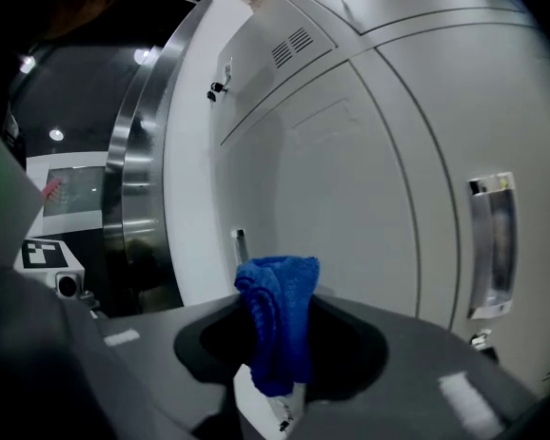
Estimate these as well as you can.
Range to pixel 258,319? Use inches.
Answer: 3.0 in or so.
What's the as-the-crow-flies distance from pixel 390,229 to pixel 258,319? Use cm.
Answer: Best guess: 11.0 cm.
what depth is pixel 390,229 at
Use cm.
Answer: I'd estimate 8.8 cm.
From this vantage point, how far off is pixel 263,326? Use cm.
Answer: It's 7.5 cm away.
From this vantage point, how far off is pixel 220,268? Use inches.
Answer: 11.7 in, roughly.
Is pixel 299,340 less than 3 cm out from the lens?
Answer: no
